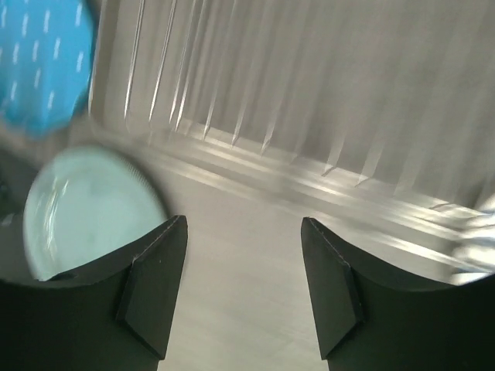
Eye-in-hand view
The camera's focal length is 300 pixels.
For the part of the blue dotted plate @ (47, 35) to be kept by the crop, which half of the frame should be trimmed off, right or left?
right
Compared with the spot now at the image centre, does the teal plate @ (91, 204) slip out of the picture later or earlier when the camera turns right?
earlier
